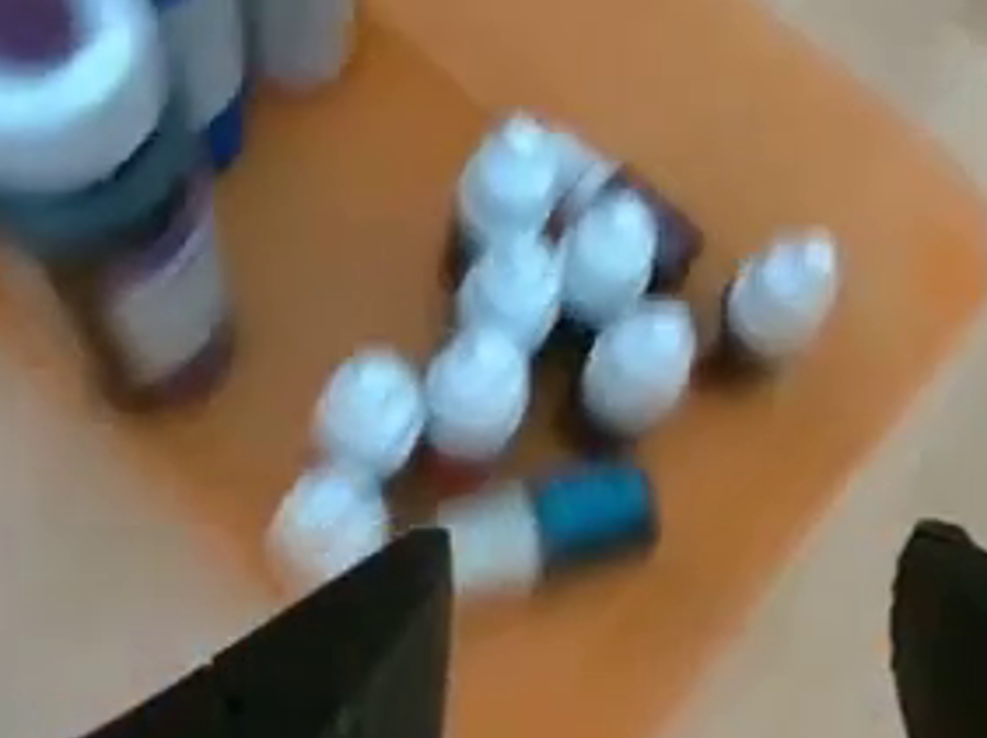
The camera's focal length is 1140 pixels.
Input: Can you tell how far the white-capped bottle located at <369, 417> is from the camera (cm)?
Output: Roughly 18.9 cm.
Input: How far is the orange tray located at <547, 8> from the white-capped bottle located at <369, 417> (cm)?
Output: Just about 13.4 cm.
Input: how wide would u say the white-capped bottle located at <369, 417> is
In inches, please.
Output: 0.7 in
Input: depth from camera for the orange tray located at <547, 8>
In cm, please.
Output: Around 27.5 cm.
